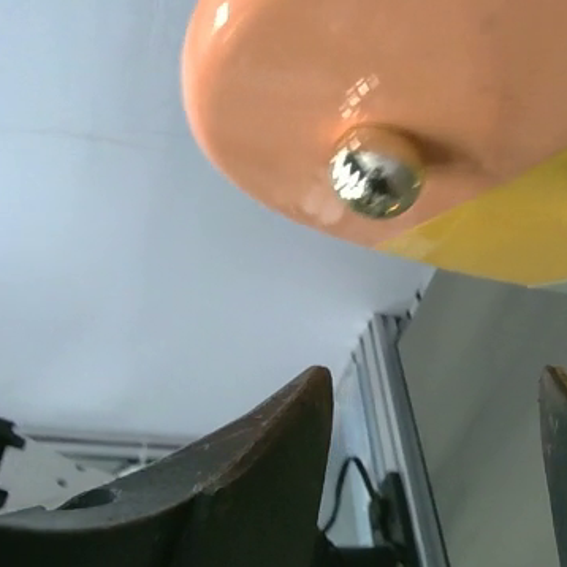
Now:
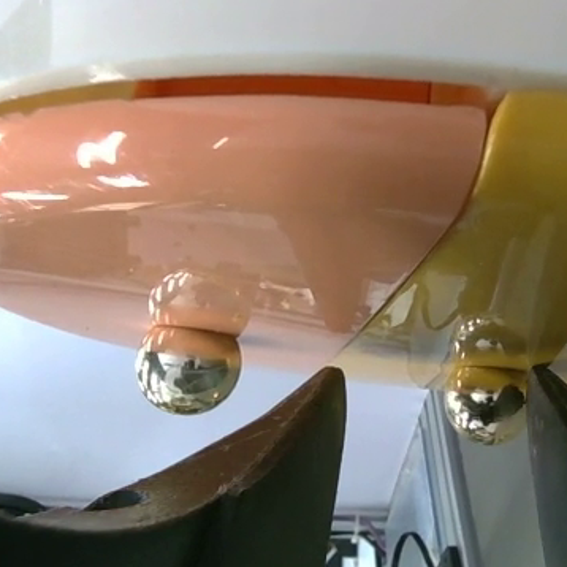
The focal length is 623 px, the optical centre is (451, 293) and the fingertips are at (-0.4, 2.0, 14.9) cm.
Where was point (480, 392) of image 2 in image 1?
out of view
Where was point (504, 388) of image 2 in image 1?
out of view
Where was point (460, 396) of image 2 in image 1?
out of view
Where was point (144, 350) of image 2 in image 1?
[341, 157]
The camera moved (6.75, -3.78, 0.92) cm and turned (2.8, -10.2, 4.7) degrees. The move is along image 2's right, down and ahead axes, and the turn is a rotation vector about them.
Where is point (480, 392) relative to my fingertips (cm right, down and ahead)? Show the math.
Same point in image 1: out of view, so can't triangulate
Depth by eye ≈ 15.1 cm
Right of the camera = (x - centre x) · depth / focal length = (480 - 451) · 15.1 / 623 = 0.7 cm
Down from the camera = (y - centre y) · depth / focal length = (392 - 293) · 15.1 / 623 = 2.4 cm
Offset = (right, down, depth) - fingertips = (0.7, 2.4, 15.1) - (-0.4, 2.0, 14.9) = (1.1, 0.4, 0.2) cm
Between the fingers? yes
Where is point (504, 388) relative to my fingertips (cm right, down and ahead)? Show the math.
Same point in image 1: out of view, so can't triangulate
Depth by eye ≈ 15.1 cm
Right of the camera = (x - centre x) · depth / focal length = (504 - 451) · 15.1 / 623 = 1.3 cm
Down from the camera = (y - centre y) · depth / focal length = (388 - 293) · 15.1 / 623 = 2.3 cm
Offset = (right, down, depth) - fingertips = (1.3, 2.3, 15.1) - (-0.4, 2.0, 14.9) = (1.7, 0.3, 0.2) cm
Between the fingers? yes
